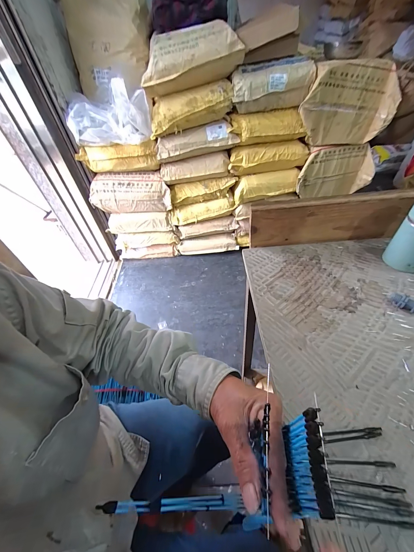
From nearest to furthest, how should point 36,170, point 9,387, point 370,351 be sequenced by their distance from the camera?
point 9,387
point 370,351
point 36,170

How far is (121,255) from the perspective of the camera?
156.1cm

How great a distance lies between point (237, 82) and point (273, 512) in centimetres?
133.3

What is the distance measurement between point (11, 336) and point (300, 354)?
13.03 inches

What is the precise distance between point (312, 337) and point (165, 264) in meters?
1.336

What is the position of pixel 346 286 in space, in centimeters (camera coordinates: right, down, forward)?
(24.6, 1.8, 39.7)

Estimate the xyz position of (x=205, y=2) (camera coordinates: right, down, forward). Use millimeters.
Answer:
(-6, -1144, 940)

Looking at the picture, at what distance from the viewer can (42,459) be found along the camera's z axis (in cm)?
18.8

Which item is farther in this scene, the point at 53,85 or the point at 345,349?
the point at 53,85

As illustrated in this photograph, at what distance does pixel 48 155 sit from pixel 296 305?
1.382 metres

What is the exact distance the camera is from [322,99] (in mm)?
1011

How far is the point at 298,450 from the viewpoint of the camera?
0.199 m

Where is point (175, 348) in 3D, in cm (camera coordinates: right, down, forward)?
(-4.1, 9.4, 29.0)

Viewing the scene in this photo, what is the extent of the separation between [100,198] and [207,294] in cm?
83.3

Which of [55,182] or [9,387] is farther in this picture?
[55,182]

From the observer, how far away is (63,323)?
0.254m

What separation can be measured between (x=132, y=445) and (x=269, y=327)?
0.336 m

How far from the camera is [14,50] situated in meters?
0.889

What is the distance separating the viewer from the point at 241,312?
125.9 centimetres

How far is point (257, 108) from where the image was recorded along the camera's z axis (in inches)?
42.40

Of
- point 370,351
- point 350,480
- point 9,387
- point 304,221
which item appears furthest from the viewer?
point 304,221

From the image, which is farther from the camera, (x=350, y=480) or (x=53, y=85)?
(x=53, y=85)

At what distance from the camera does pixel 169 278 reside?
4.890ft
